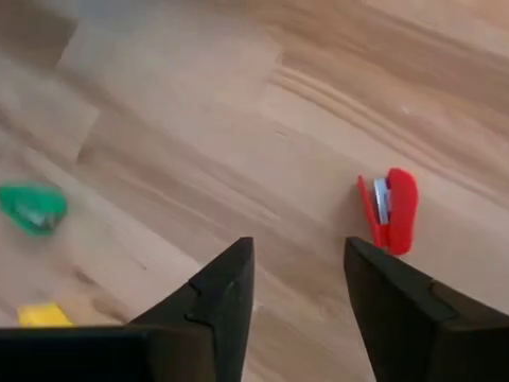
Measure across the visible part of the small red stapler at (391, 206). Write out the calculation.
True span ≈ 3.5 cm
Opposite edges: (385, 177), (402, 254)
Span in the image = √((402 - 385)² + (254 - 177)²) = 79 px
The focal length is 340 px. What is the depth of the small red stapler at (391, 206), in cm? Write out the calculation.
Depth = focal length · true span / span in the image = 340 · 3.5 / 79 = 15.1 cm
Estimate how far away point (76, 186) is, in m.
0.219
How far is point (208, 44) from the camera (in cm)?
20.5
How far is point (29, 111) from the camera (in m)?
0.236
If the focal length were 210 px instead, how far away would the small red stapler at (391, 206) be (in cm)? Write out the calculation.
Depth = focal length · true span / span in the image = 210 · 3.5 / 79 = 9.3 cm
